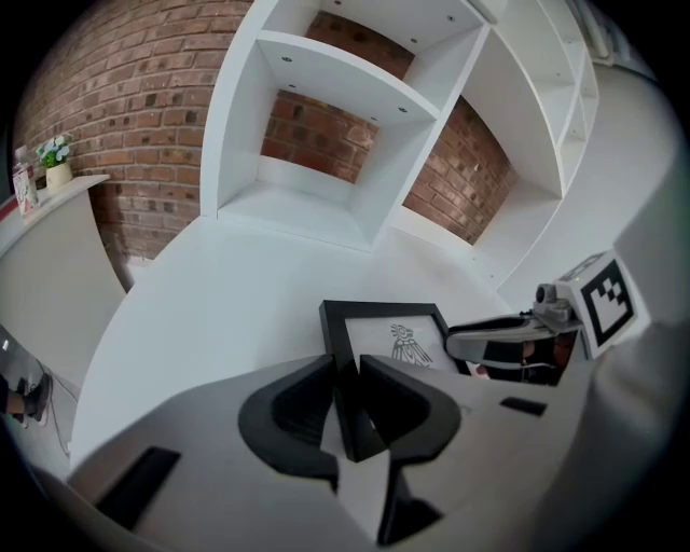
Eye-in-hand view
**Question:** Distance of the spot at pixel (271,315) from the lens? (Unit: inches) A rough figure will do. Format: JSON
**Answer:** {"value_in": 5}

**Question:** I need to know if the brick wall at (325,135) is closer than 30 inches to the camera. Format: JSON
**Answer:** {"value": true}

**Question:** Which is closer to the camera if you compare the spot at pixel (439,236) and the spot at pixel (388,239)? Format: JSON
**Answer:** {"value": "spot at pixel (388,239)"}

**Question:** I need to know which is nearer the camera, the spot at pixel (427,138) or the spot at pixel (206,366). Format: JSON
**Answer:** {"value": "spot at pixel (206,366)"}

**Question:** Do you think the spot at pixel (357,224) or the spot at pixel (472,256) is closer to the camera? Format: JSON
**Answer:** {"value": "spot at pixel (357,224)"}

